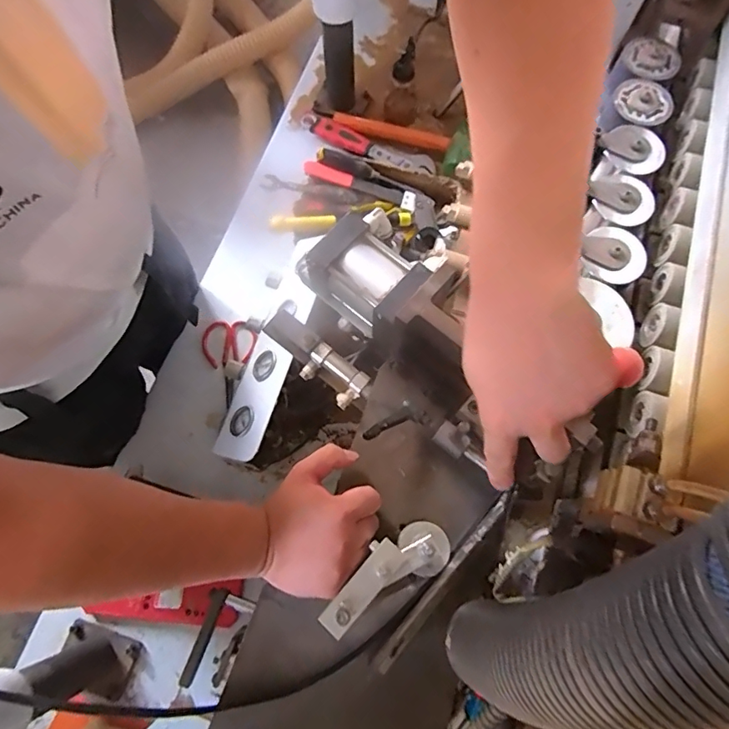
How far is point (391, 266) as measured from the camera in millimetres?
510

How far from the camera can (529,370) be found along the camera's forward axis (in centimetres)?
30.4

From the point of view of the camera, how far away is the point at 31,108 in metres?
0.23

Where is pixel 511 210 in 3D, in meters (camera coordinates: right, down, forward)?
(0.085, -0.088, 0.279)

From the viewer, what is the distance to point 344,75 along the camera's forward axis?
98.7 centimetres

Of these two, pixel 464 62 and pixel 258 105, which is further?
pixel 258 105

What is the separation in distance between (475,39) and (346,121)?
2.744ft

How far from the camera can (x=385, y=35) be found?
3.630ft

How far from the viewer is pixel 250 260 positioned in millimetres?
883

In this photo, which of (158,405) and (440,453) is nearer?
(440,453)

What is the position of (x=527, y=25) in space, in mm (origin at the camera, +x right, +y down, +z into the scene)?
(84, -175, 251)

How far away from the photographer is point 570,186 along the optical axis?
0.26 metres

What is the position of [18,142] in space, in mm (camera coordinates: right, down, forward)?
(-163, -105, 229)

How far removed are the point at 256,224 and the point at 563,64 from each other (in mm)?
699

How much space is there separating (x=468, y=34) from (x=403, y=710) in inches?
21.22

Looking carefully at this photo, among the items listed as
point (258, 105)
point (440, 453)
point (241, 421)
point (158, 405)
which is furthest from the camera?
point (258, 105)

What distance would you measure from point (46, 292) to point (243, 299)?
0.59m

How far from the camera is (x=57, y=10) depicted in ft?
0.73

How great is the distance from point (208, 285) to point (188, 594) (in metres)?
0.51

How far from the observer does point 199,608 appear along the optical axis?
2.423ft

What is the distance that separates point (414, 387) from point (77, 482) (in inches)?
12.94

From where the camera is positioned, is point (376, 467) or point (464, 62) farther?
point (376, 467)

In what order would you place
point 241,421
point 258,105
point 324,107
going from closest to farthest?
1. point 241,421
2. point 324,107
3. point 258,105
